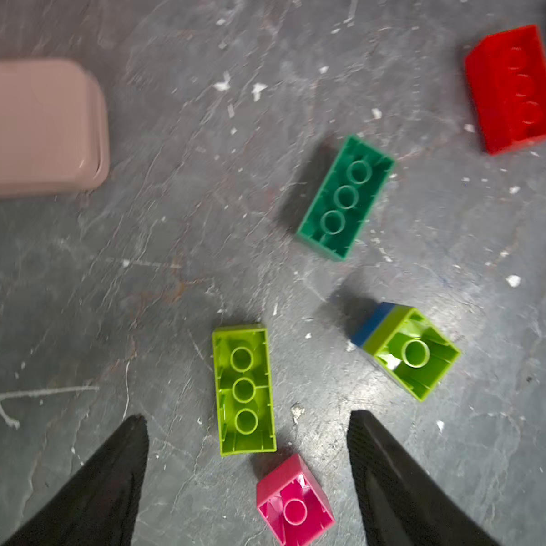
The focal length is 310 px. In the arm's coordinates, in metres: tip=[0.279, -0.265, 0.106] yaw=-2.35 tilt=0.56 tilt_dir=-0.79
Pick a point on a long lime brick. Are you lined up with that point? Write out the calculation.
Long lime brick: pixel (244, 387)
Spot straight below the gripper: (248, 369)
Gap right in the picture ≈ -0.002 m
Gap up in the picture ≈ -0.011 m
Picture right, in the arm's axes = (cos(yaw), sin(yaw)) = (cos(-2.35), sin(-2.35)) = (-0.703, -0.711)
Picture up, in the arm's axes = (-sin(yaw), cos(yaw)) = (0.711, -0.703)
Move = gap right × picture right + gap up × picture up = -0.002 × (-0.703, -0.711) + (-0.011) × (0.711, -0.703) = (-0.006, 0.009) m
Goal = tip + move = (0.279, -0.265) + (-0.006, 0.009) = (0.273, -0.256) m
Length of the move = √((-0.006)² + 0.009²) = 0.011 m
Lined up (within 0.02 m)? 0.011 < 0.02, so yes
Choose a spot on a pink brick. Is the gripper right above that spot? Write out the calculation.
Pink brick: pixel (296, 501)
Spot straight below the gripper: (248, 369)
Gap right in the picture ≈ 0.026 m
Gap up in the picture ≈ -0.068 m
Picture right, in the arm's axes = (cos(yaw), sin(yaw)) = (cos(-2.35), sin(-2.35)) = (-0.703, -0.711)
Picture up, in the arm's axes = (-sin(yaw), cos(yaw)) = (0.711, -0.703)
Move = gap right × picture right + gap up × picture up = 0.026 × (-0.703, -0.711) + (-0.068) × (0.711, -0.703) = (-0.067, 0.029) m
Goal = tip + move = (0.279, -0.265) + (-0.067, 0.029) = (0.212, -0.236) m
Length of the move = √((-0.067)² + 0.029²) = 0.073 m
Lined up (within 0.02 m)? 0.073 ≥ 0.02, so no
